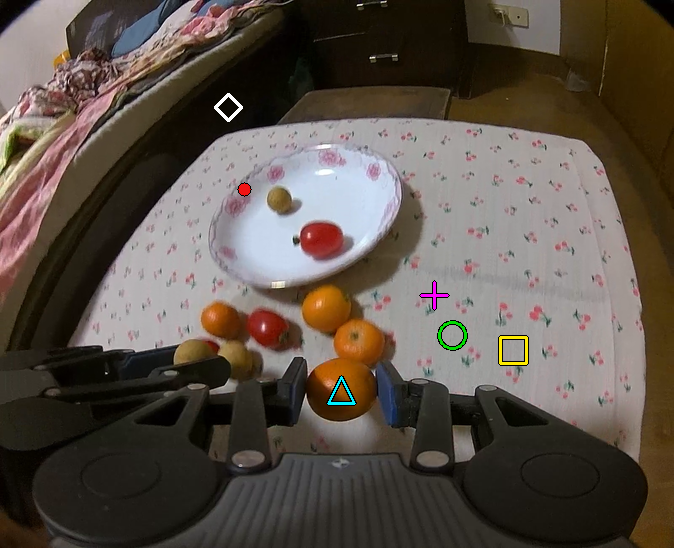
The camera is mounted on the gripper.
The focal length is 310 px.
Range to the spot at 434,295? Approximately 0.230 meters.
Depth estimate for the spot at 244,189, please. Approximately 0.320 meters.
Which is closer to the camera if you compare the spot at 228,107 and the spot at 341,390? The spot at 341,390.
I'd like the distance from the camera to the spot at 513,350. Approximately 0.192 meters.
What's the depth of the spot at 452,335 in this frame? Approximately 0.211 meters.
